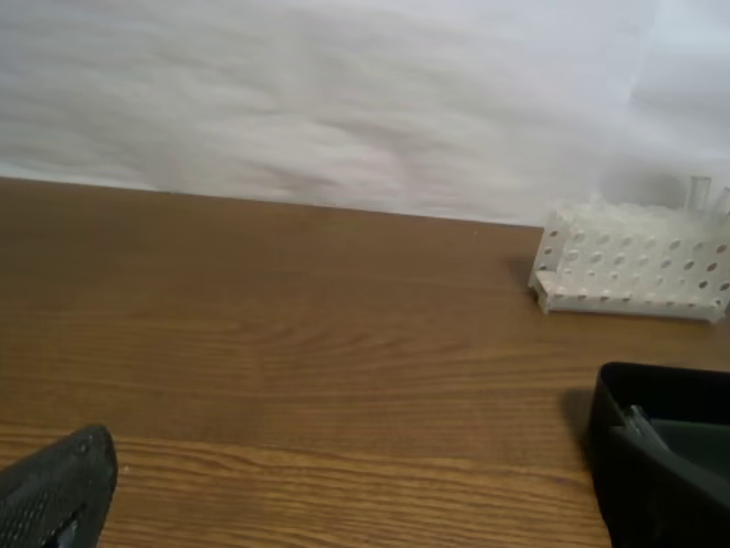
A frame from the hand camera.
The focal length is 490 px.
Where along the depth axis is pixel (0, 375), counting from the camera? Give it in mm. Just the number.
333

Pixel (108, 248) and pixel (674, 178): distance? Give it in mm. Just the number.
659

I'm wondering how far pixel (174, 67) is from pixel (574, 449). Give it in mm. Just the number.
544

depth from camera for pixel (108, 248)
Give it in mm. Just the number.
494

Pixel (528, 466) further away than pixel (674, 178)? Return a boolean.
False

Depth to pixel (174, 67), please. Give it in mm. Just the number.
549

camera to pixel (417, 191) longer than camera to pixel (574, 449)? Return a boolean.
True

